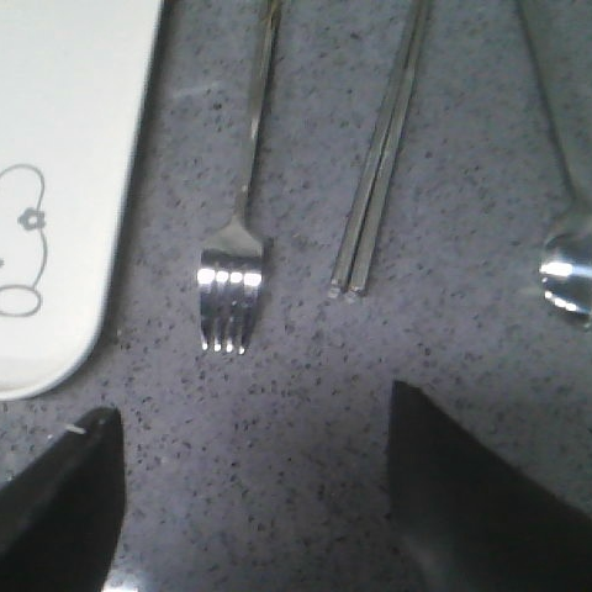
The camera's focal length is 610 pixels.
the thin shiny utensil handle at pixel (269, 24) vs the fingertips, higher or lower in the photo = higher
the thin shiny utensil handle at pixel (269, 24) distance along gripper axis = 21.9 cm
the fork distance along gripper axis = 13.3 cm
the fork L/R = left
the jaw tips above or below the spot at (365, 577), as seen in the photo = above
